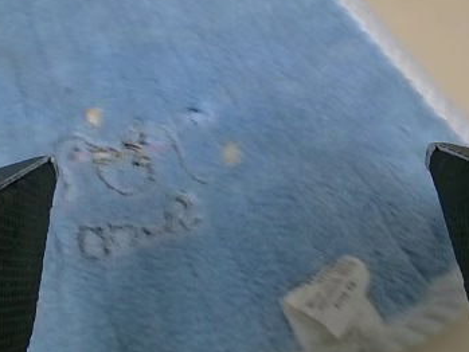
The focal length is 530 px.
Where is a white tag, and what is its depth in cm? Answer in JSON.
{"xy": [329, 309], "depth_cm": 13.3}
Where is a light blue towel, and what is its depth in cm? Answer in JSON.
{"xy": [238, 128], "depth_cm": 17.2}
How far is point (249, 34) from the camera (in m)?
0.208
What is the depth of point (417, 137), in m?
0.178
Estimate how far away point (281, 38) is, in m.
0.209
